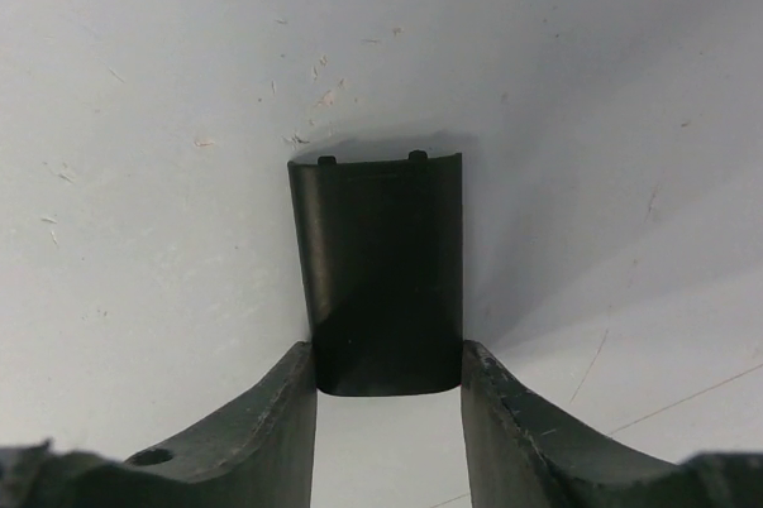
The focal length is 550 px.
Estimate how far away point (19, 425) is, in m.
0.162
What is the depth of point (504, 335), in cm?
15.0
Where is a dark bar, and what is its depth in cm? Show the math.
Location: (378, 209)
Endpoints: (304, 279), (460, 270)
Size in pixels = sqrt((460 - 304)**2 + (279 - 270)**2) = 156 px
Real size ~ 3.8 cm
Depth = focal length * real size / size in pixels = 550 * 3.8 / 156 = 13.4 cm
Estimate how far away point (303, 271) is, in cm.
13.4
